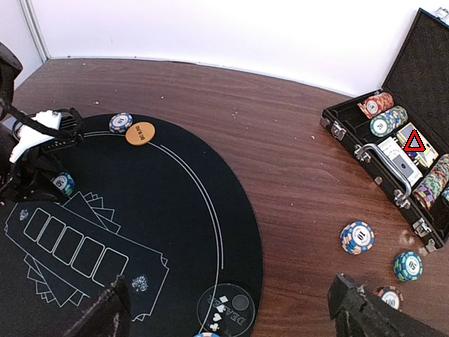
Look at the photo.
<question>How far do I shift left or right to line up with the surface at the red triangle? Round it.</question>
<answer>right 35 cm</answer>
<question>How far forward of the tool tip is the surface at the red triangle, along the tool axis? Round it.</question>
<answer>28 cm</answer>
